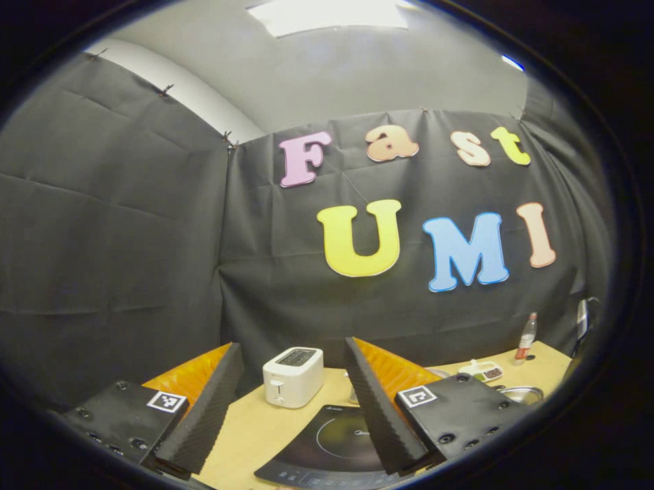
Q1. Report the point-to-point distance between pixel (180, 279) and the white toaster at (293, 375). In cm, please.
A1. Close to 63.6 centimetres.

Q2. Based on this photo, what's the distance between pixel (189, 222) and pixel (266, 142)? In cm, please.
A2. Around 76.2 centimetres.

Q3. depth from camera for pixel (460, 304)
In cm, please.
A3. It's 74.7 centimetres away.

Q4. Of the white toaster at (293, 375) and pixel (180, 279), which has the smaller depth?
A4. The white toaster at (293, 375).

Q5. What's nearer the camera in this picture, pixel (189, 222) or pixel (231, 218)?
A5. Pixel (189, 222), it seems.

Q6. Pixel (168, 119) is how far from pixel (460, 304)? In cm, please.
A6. approx 168.6 centimetres

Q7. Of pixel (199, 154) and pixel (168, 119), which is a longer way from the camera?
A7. Pixel (199, 154).

